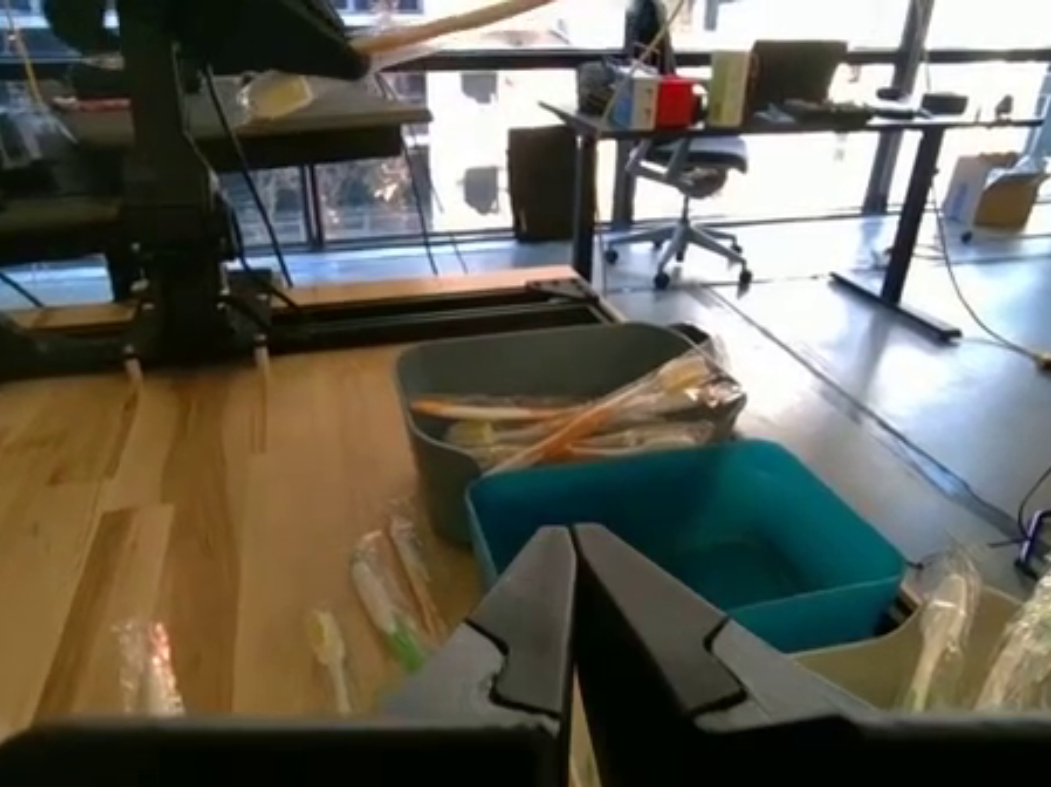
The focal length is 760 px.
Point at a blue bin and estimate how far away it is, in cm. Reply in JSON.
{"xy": [724, 511], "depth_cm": 44.3}
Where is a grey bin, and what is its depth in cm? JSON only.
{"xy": [579, 361], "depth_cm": 54.3}
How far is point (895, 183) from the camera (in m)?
3.894
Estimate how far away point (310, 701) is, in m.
0.349
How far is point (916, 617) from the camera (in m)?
0.302
